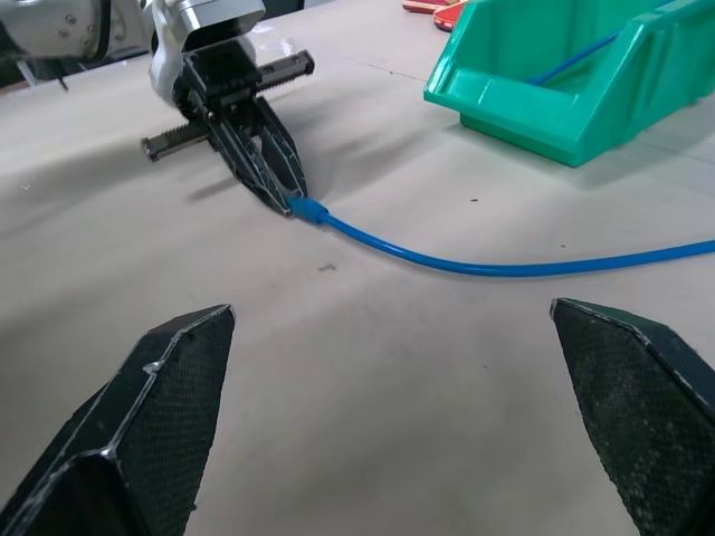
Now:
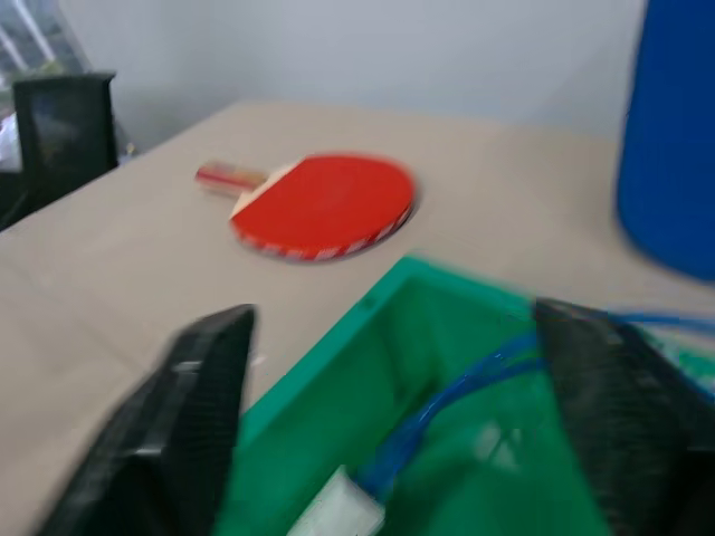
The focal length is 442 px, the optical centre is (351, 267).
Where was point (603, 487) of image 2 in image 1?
on the gripper
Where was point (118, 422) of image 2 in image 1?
on the gripper
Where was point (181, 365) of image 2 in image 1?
on the gripper
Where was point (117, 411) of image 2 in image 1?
on the gripper
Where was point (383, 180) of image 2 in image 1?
out of view
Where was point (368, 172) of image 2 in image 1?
out of view
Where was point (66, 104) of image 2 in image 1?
out of view
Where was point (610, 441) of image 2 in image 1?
on the gripper
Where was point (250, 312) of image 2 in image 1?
on the gripper
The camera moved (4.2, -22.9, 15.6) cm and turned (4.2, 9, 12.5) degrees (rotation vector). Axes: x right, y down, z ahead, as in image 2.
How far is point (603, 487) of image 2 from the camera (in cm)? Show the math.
Match in image 1: it moves with the camera, so can't triangulate
Depth by eye ≈ 7.1 cm
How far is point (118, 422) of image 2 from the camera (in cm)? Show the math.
Match in image 1: it moves with the camera, so can't triangulate
Depth by eye ≈ 6.2 cm
